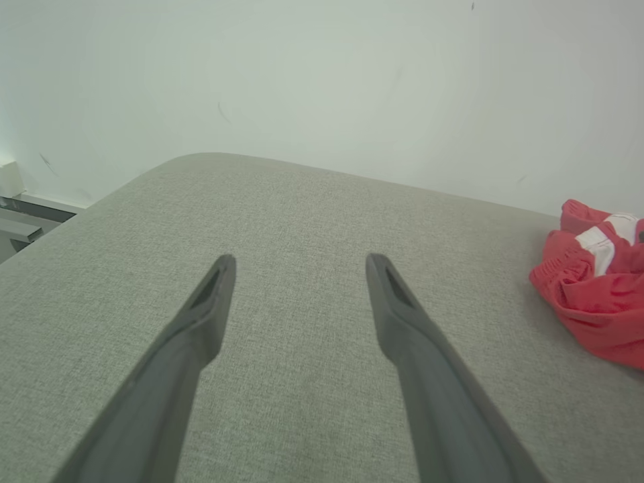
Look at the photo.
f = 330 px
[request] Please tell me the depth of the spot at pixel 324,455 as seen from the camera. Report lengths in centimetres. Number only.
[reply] 16.8
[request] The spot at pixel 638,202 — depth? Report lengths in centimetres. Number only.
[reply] 61.6
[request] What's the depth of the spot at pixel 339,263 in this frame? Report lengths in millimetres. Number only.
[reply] 287
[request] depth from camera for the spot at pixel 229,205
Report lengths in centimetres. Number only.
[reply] 35.3
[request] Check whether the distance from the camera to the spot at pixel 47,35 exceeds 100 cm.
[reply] No.
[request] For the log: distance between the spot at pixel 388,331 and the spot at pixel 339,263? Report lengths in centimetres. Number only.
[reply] 19.9
